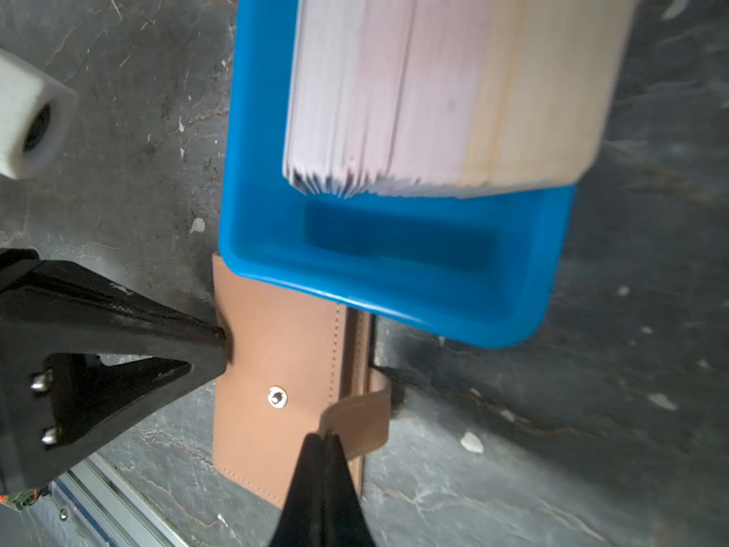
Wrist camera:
Operator: Estimate how far from the lens the credit cards near [425, 94] is. Measure in inches. Reply in plain English.
Robot: Roughly 2.7 inches from the viewpoint.
Operator: the cover near [283, 360] further than 10 inches from cam
Answer yes or no.
Robot: No
Operator: From the camera's point of view, is pixel [620, 336] more than 6 inches away? Answer yes or no.
Robot: No
Operator: Is pixel [122, 255] less than 10 inches from the camera? Answer yes or no.
Robot: Yes
Operator: Report the point-to-point distance between the credit cards near [425, 94] and the cover near [283, 360]. Measure in inches. Reply in plain English.
Robot: Close to 4.2 inches.
Operator: Depth reading at pixel [362, 362] in inches? Reply in plain English.
Robot: Roughly 5.0 inches from the viewpoint.
Operator: Tell me how far into the scene pixel [514, 354] sits, measured from the camera. Measure in inches. Reply in plain English.
Robot: Roughly 4.5 inches from the viewpoint.
Operator: Give an estimate of the distance between pixel [412, 481] and pixel [620, 336]. Measure in inches. Reply in plain English.
Robot: Straight line: 3.5 inches.
